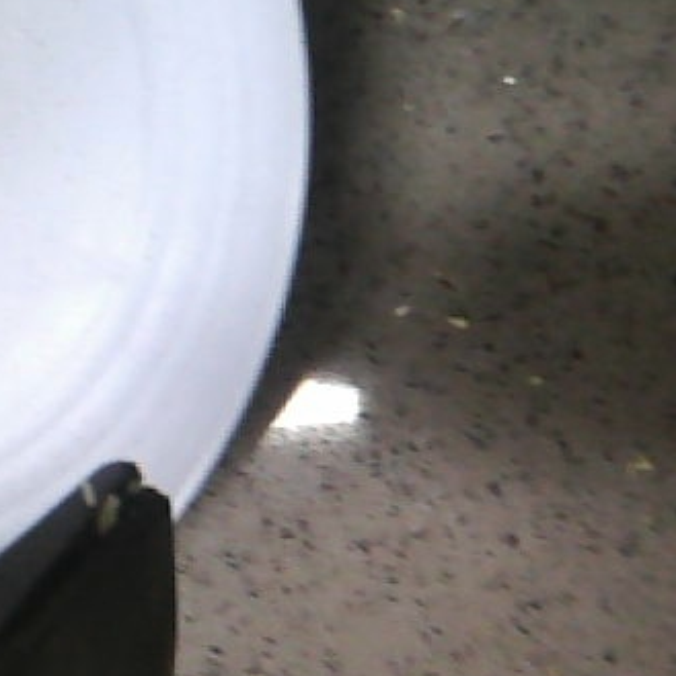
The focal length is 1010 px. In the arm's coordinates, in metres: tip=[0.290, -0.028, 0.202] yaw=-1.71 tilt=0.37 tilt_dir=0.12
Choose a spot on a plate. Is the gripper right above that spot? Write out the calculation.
Plate: at (29, 229)
Where the gripper would land: (473, 414)
Gap right in the picture ≈ -0.088 m
Gap up in the picture ≈ 0.039 m
Picture right, in the arm's axes = (cos(yaw), sin(yaw)) = (cos(-1.71), sin(-1.71)) = (-0.139, -0.990)
Picture up, in the arm's axes = (-sin(yaw), cos(yaw)) = (0.990, -0.139)
Move = gap right * picture right + gap up * picture up = -0.088 * (-0.139, -0.990) + 0.039 * (0.990, -0.139) = (0.051, 0.082) m
New position = tip + move = (0.290, -0.028) + (0.051, 0.082) = (0.341, 0.054) m
Length of the move = sqrt(0.051^2 + 0.082^2) = 0.097 m
Lined up (within 0.02 m)? 0.097 >= 0.02, so no
